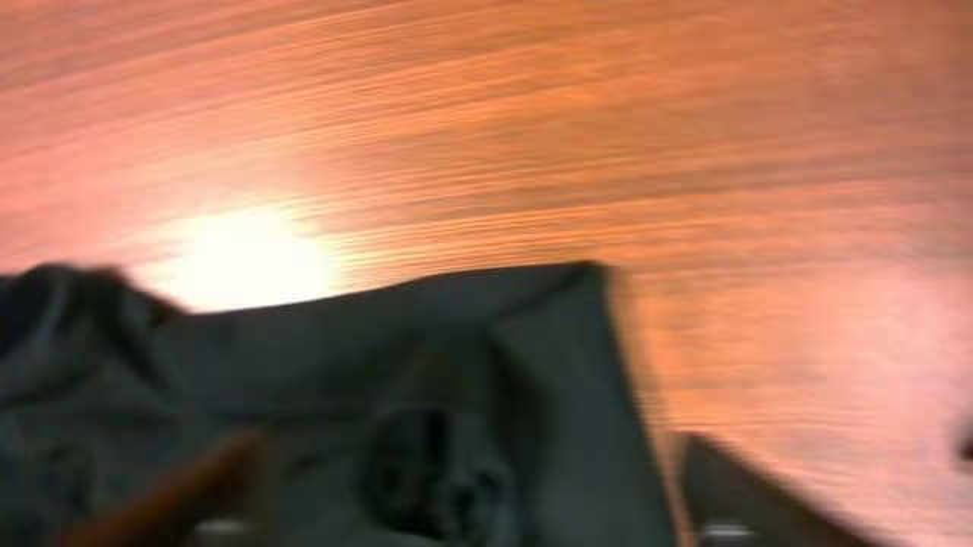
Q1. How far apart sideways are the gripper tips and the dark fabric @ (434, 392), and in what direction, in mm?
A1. 26 millimetres left, roughly.

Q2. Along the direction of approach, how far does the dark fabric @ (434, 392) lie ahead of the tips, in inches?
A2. That'd be 5.6 inches.

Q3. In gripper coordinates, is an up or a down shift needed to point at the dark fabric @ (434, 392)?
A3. Go down.

